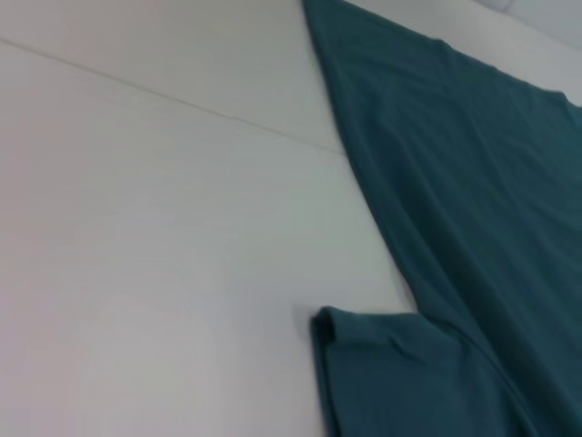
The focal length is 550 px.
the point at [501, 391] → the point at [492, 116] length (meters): 0.348
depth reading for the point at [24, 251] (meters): 0.217
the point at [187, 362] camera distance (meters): 0.214
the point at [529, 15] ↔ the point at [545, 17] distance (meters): 0.029
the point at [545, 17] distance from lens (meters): 0.960
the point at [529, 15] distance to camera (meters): 0.956
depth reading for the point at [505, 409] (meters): 0.271
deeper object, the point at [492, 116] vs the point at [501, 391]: point at [492, 116]
